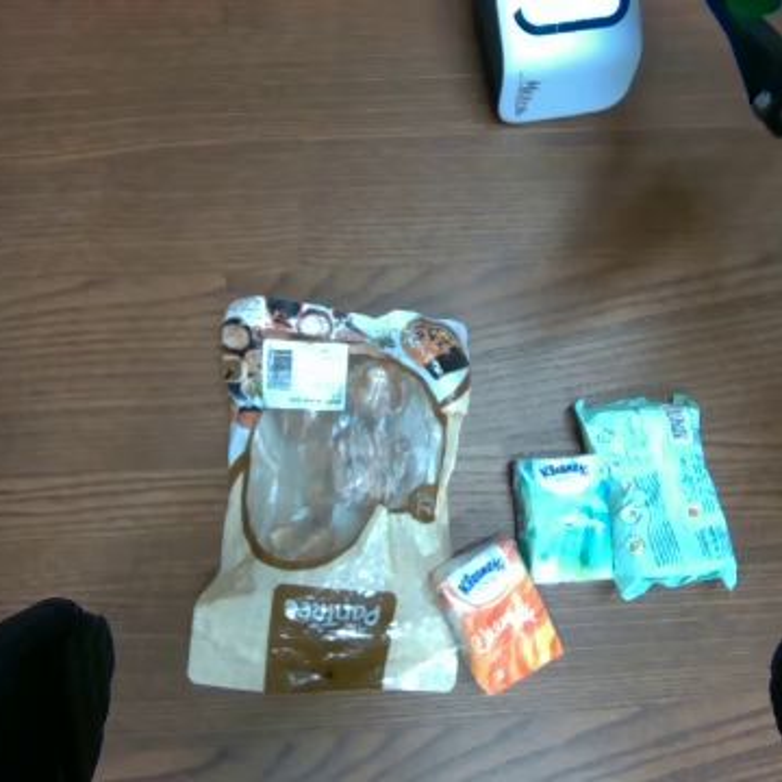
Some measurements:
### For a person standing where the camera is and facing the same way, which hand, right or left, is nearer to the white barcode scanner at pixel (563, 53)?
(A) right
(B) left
(A)

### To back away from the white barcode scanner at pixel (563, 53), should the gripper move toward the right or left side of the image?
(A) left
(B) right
(A)

